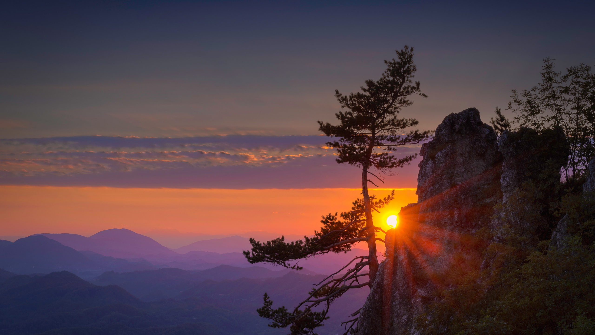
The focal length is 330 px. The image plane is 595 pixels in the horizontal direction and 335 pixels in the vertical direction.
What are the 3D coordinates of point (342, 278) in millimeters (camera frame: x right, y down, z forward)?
(3923, 9801, 28844)

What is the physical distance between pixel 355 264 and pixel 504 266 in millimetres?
13518

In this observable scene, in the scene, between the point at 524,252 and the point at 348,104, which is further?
the point at 348,104

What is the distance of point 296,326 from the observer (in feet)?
98.7

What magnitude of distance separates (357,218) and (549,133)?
16.6m

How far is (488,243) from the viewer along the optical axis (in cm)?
2095

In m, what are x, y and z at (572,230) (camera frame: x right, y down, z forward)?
(14.14, 3.25, 16.84)

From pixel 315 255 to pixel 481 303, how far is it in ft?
59.9

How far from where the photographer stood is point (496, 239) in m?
20.3

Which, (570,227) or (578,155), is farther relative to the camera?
(578,155)

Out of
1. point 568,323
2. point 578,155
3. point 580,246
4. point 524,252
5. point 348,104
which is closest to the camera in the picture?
point 568,323

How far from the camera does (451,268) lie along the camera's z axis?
21.2m

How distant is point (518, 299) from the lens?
13.6 m

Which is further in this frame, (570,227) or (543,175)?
(543,175)

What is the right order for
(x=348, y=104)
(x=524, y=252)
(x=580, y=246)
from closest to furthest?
(x=580, y=246) → (x=524, y=252) → (x=348, y=104)

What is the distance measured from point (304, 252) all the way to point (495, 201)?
16.1 meters

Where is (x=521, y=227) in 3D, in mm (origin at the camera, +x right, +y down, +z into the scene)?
(13402, 3574, 19547)

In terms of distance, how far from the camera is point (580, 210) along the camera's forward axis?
17.1 metres

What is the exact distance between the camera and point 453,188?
23797 millimetres

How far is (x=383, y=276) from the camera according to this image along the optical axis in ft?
83.5

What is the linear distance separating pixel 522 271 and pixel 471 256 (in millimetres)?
6535

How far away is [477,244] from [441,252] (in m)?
2.30

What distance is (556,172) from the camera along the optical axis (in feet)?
66.3
